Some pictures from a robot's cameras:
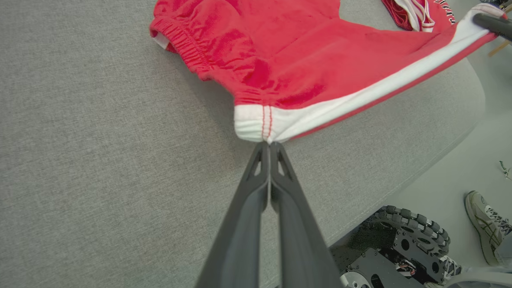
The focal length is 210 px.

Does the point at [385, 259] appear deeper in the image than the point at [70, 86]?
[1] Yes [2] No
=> [1] Yes
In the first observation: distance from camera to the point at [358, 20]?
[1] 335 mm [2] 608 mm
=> [1] 335 mm
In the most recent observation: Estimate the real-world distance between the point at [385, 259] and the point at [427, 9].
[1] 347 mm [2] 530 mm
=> [2] 530 mm
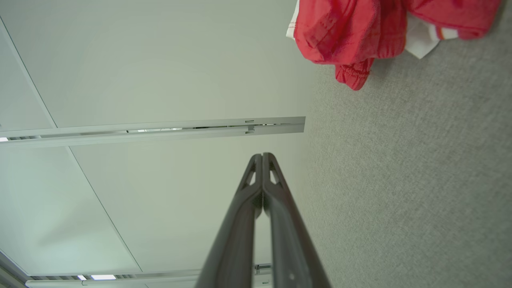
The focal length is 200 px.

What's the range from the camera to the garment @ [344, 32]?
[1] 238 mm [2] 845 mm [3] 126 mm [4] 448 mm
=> [3] 126 mm
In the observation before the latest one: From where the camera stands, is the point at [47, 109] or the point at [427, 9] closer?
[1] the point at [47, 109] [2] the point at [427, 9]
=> [1] the point at [47, 109]
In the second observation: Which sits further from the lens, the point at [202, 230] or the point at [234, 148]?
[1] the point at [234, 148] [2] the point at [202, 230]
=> [2] the point at [202, 230]
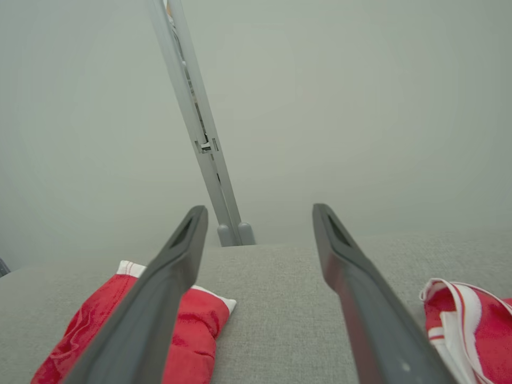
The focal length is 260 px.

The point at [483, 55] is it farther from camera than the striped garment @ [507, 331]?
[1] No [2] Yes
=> [2] Yes
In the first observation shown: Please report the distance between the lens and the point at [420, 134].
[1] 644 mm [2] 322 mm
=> [2] 322 mm
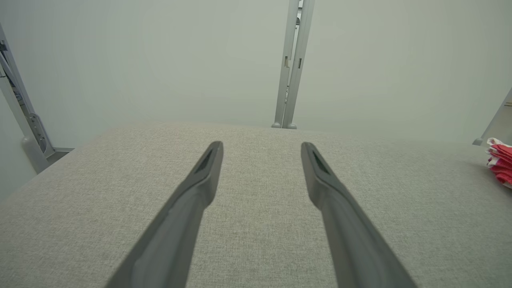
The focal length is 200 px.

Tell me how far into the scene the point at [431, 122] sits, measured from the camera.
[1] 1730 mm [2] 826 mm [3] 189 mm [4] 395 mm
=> [2] 826 mm
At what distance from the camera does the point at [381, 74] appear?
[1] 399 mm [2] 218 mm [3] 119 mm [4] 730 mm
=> [4] 730 mm
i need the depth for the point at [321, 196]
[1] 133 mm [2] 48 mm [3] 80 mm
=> [3] 80 mm
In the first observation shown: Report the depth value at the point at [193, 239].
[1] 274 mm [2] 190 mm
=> [2] 190 mm
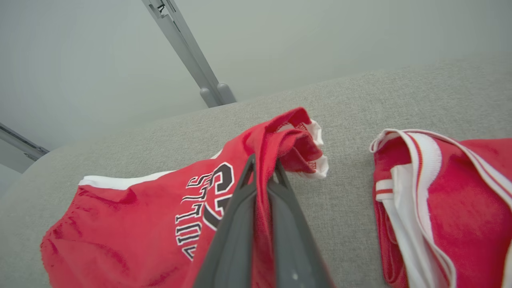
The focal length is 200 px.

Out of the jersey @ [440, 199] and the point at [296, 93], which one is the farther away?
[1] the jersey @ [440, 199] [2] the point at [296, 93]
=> [2] the point at [296, 93]
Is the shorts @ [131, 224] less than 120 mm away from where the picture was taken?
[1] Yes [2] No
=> [2] No
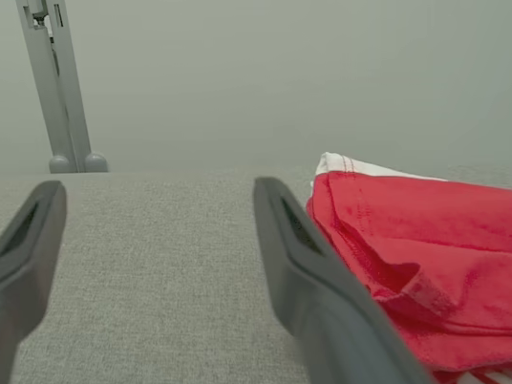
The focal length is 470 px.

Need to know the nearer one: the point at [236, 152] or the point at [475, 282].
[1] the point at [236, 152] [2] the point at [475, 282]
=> [2] the point at [475, 282]
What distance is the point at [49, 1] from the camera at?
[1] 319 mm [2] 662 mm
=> [2] 662 mm
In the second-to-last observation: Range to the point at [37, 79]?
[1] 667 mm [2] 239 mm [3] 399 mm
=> [1] 667 mm
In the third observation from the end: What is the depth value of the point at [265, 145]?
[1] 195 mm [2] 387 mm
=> [2] 387 mm
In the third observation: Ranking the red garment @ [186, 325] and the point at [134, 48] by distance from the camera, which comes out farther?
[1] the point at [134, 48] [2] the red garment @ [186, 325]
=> [1] the point at [134, 48]
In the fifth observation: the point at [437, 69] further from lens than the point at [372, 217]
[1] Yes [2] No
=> [1] Yes
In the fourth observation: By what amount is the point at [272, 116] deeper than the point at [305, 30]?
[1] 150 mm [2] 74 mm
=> [1] 150 mm
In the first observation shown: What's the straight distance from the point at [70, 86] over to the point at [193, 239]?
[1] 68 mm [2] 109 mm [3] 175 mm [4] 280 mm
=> [3] 175 mm
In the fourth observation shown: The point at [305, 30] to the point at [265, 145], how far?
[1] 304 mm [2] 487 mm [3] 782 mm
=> [2] 487 mm
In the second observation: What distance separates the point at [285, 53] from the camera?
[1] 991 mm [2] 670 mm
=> [2] 670 mm
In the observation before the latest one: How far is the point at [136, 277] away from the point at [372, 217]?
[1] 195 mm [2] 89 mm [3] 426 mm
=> [1] 195 mm
